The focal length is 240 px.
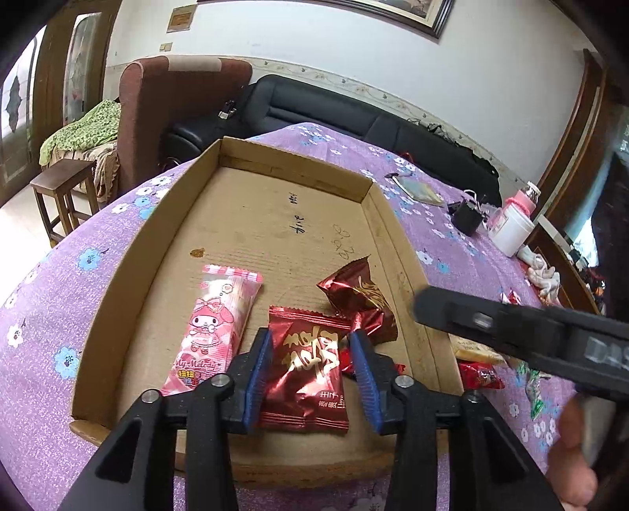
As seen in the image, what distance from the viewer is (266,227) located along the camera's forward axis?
21.5cm

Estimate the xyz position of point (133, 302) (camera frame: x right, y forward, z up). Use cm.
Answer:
(-10.7, 11.7, -1.9)

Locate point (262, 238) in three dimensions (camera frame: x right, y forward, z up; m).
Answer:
(-0.041, 0.202, 0.027)

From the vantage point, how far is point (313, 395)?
4.24 inches

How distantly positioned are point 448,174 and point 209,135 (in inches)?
56.18

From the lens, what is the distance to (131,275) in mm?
114

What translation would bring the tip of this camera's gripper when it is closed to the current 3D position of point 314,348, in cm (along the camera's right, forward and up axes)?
(0.2, -0.7, -0.6)

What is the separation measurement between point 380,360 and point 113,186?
1.542m

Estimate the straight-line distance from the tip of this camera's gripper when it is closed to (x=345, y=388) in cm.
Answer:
4.4

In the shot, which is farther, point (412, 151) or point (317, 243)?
point (412, 151)

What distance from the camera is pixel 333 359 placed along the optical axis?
0.395ft

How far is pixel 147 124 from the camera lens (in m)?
0.805

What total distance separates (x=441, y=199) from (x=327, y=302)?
0.469 m

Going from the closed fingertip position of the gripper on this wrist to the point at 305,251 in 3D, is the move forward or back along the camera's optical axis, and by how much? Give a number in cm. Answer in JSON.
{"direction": "forward", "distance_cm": 7.8}

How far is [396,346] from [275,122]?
1.487m

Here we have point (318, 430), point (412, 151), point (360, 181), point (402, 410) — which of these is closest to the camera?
point (402, 410)

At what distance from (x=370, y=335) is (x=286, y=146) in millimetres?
379

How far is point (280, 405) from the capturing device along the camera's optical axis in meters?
0.103

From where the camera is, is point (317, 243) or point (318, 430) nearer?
point (318, 430)

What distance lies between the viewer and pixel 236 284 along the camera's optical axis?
0.144 meters

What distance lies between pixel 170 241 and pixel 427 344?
0.212m

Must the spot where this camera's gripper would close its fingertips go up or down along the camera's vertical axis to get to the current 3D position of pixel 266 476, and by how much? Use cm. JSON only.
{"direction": "down", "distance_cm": 6.6}

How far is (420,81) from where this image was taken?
43.95 inches

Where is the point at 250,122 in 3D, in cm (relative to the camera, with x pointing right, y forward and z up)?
(-37.8, 127.4, 93.3)

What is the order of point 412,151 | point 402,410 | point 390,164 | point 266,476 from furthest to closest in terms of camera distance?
point 412,151 → point 390,164 → point 266,476 → point 402,410

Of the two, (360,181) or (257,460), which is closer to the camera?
(257,460)

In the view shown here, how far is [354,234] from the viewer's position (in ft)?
0.840
